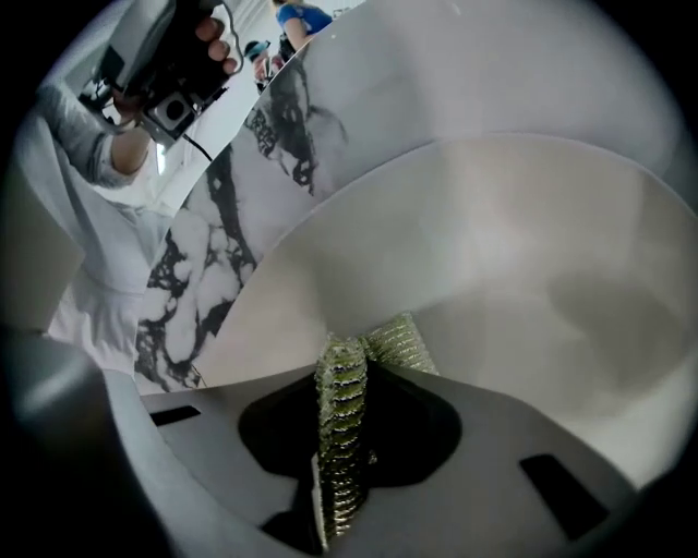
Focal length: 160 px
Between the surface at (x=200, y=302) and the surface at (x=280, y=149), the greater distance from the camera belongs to the surface at (x=280, y=149).
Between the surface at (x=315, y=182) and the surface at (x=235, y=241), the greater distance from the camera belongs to the surface at (x=315, y=182).
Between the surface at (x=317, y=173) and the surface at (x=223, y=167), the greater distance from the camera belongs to the surface at (x=317, y=173).
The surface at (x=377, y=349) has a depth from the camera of 4.5 in.
